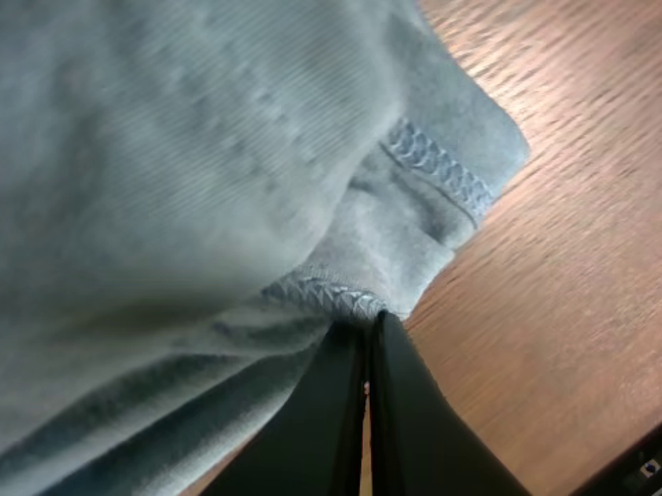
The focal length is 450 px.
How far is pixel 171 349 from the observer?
0.103 metres

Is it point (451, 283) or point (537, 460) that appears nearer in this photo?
point (451, 283)

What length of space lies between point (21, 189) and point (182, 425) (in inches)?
2.66

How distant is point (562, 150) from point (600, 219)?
0.032m

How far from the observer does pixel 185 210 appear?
0.085m

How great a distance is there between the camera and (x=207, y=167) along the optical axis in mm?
84

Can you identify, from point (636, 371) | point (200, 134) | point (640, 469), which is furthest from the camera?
point (640, 469)

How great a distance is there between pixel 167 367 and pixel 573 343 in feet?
0.443

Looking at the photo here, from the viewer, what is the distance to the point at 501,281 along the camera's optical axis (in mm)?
127

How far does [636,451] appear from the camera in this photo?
22.7 centimetres

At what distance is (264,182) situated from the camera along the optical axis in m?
0.087

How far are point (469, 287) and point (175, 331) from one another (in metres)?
0.077

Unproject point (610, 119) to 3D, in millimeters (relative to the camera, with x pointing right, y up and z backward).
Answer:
(73, 34, -110)

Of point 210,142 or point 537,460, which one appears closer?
point 210,142

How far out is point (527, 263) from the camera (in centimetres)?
12.7

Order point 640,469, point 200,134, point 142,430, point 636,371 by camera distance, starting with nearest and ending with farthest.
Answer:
1. point 200,134
2. point 142,430
3. point 636,371
4. point 640,469

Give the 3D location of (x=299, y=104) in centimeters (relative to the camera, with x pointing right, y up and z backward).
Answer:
(-0.6, 2.7, -8.3)

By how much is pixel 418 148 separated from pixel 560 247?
0.212ft

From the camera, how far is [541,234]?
0.403 ft

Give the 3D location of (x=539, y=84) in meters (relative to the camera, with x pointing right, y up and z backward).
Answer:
(0.048, 0.038, -0.099)

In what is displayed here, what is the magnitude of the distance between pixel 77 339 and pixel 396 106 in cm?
8.0

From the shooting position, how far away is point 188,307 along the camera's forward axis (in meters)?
0.097
